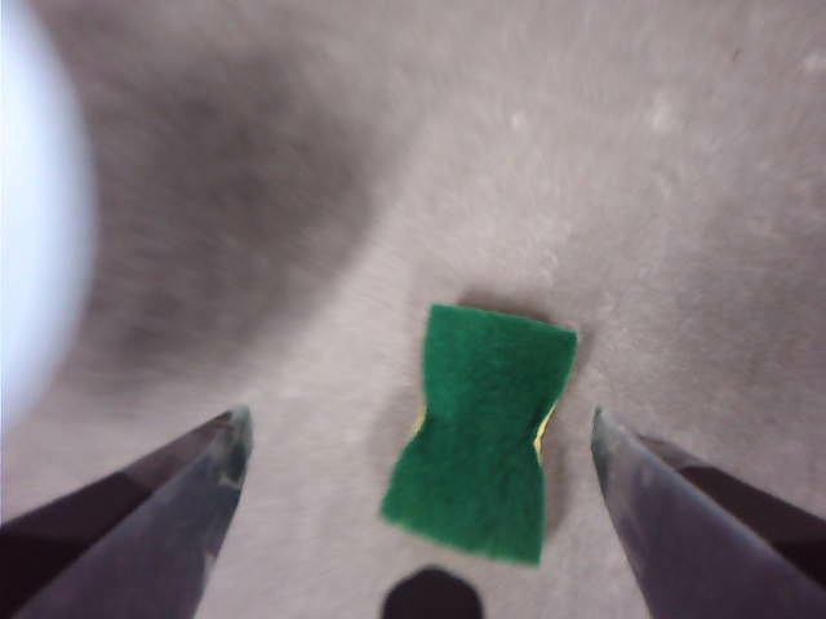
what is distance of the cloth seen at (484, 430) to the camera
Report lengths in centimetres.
around 24.9 cm
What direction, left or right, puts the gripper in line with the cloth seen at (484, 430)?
right
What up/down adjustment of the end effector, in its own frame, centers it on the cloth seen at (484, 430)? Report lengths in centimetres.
6.7 cm down
